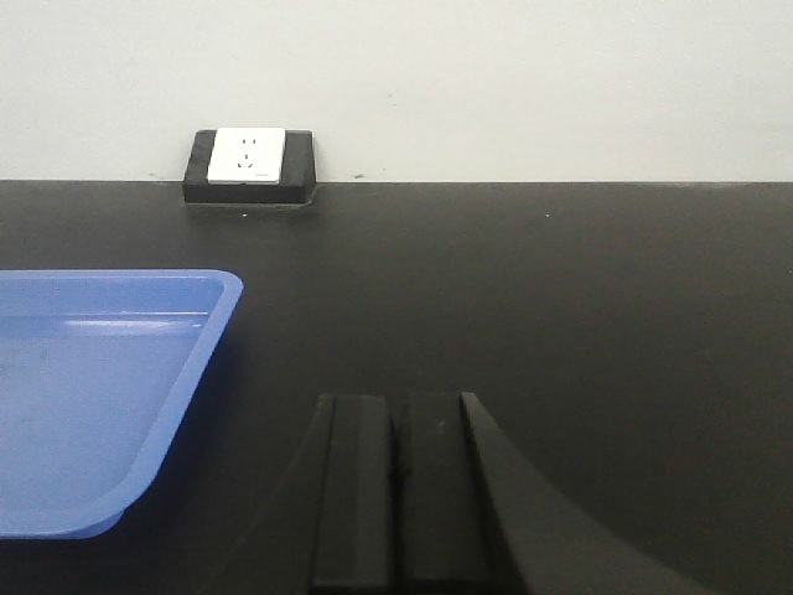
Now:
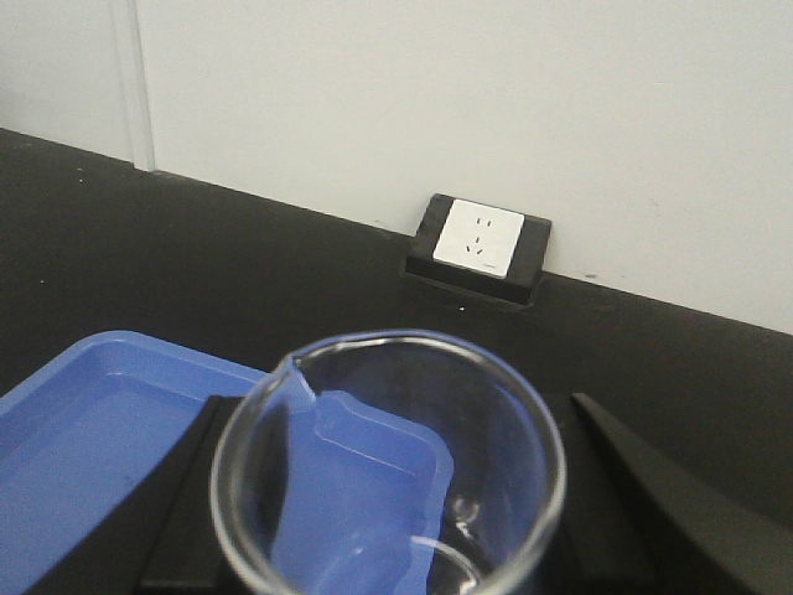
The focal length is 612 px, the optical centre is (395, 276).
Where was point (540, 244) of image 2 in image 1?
[305, 149]
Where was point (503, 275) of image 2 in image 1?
[277, 180]
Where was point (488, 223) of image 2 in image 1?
[253, 141]
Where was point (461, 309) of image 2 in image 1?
[244, 215]
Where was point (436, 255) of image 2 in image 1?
[211, 177]
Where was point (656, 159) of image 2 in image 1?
[377, 53]
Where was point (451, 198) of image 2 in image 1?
[214, 130]
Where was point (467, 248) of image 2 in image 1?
[238, 165]
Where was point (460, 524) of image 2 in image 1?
out of view
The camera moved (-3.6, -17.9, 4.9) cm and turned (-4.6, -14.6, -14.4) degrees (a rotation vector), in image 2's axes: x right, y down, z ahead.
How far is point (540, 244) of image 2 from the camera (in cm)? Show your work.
In image 1: (305, 149)
Lens distortion: small
Without the rotation = (305, 149) rotated by (4.6, 14.6, 14.4) degrees = (502, 98)
Shift in y = 98 − 244 = -146 px
Pixels from centre = 98 − 276 = -178 px
Depth = (focal length × move down − pixels from centre × move ahead) / shift = (612 × (-17.9) − (-178) × 4.9) / (-146) = (-10954.8 − (-872.2)) / (-146) = -10082.6 / (-146) = 69.1 cm
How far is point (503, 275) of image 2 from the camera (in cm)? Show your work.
In image 1: (277, 180)
Lens distortion: small
Without the rotation = (277, 180) rotated by (4.6, 14.6, 14.4) degrees = (466, 123)
Shift in y = 123 − 275 = -152 px
Pixels from centre = 123 − 276 = -153 px
Depth = (focal length × move down − pixels from centre × move ahead) / shift = (612 × (-17.9) − (-153) × 4.9) / (-152) = (-10954.8 − (-749.7)) / (-152) = -10205.1 / (-152) = 67.1 cm
